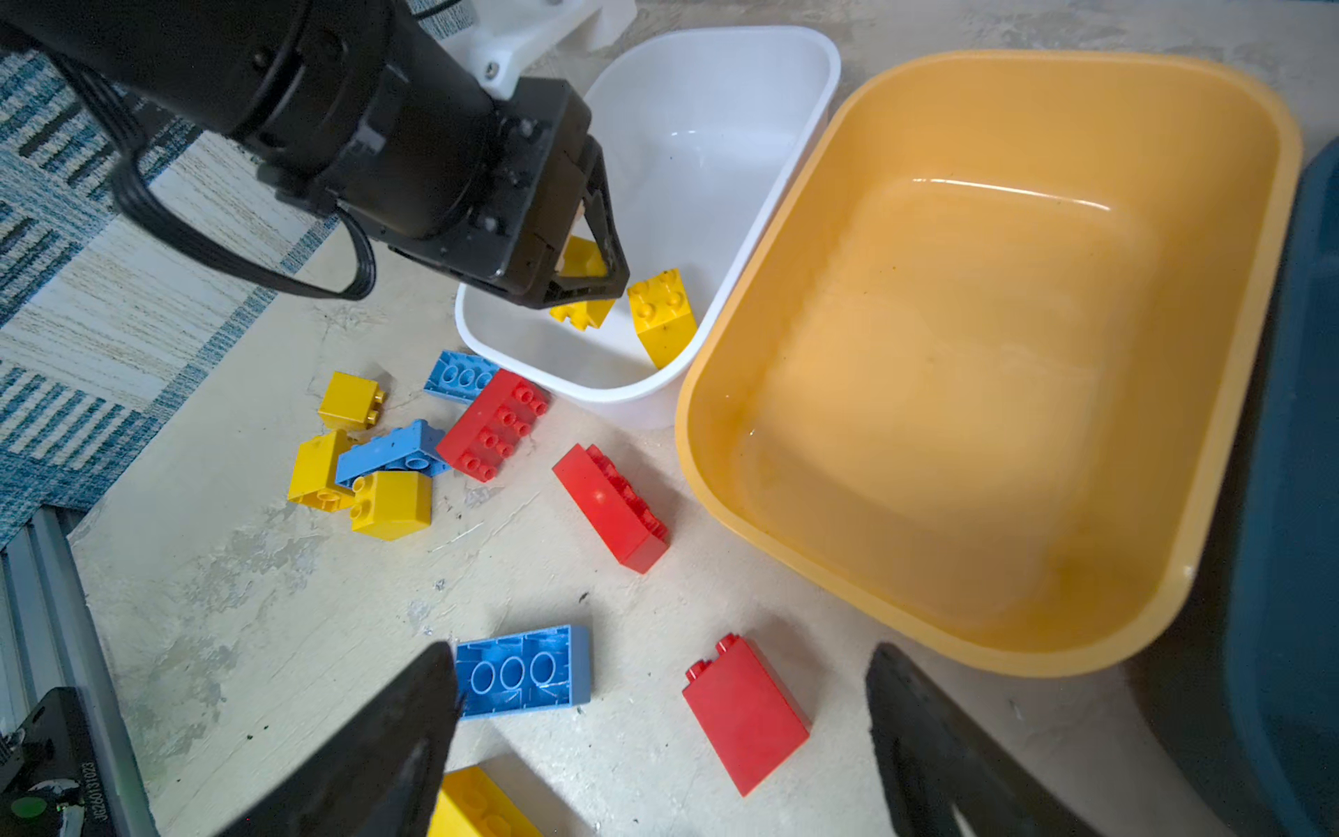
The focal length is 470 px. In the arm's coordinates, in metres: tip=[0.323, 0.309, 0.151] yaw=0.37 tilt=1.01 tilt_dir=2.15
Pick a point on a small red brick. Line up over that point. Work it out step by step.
Small red brick: at (745, 713)
Going straight down, the gripper lands at: (746, 693)
Gap right in the image: about -0.001 m
Gap up in the image: about -0.006 m
Image right, in the arm's axes = (cos(yaw), sin(yaw)) = (cos(0.37), sin(0.37)) = (0.932, 0.362)
Image up, in the arm's axes = (-sin(yaw), cos(yaw)) = (-0.362, 0.932)
Move = gap right * image right + gap up * image up = -0.001 * (0.932, 0.362) + (-0.006) * (-0.362, 0.932) = (0.001, -0.006) m
Target = tip + move = (0.323, 0.309) + (0.001, -0.006) = (0.324, 0.303) m
Length of the move = sqrt(0.001^2 + (-0.006)^2) = 0.006 m
Already lined up (within 0.02 m)? 0.006 < 0.02, so yes
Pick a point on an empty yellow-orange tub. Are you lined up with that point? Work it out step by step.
Empty yellow-orange tub: at (1014, 363)
Going straight down, the gripper lands at: (746, 693)
Gap right in the image: about 0.135 m
Gap up in the image: about 0.131 m
Image right, in the arm's axes = (cos(yaw), sin(yaw)) = (cos(0.37), sin(0.37)) = (0.932, 0.362)
Image up, in the arm's axes = (-sin(yaw), cos(yaw)) = (-0.362, 0.932)
Move = gap right * image right + gap up * image up = 0.135 * (0.932, 0.362) + 0.131 * (-0.362, 0.932) = (0.078, 0.171) m
Target = tip + move = (0.323, 0.309) + (0.078, 0.171) = (0.401, 0.480) m
Length of the move = sqrt(0.078^2 + 0.171^2) = 0.188 m
Lined up (within 0.02 m)? 0.188 >= 0.02, so no
